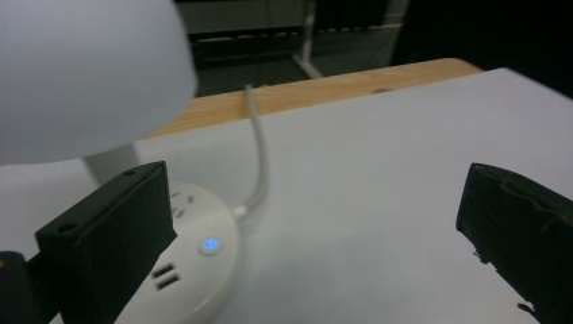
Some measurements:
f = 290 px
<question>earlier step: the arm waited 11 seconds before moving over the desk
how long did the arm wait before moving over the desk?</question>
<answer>11 seconds</answer>
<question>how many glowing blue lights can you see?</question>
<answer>just one</answer>
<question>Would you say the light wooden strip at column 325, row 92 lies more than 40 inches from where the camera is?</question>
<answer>no</answer>
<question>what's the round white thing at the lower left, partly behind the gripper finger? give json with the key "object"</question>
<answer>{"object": "power strip"}</answer>
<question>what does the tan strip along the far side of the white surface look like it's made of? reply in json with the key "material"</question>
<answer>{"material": "wood"}</answer>
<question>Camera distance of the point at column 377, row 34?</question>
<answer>approximately 87.2 inches</answer>
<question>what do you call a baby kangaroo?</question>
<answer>a joey</answer>
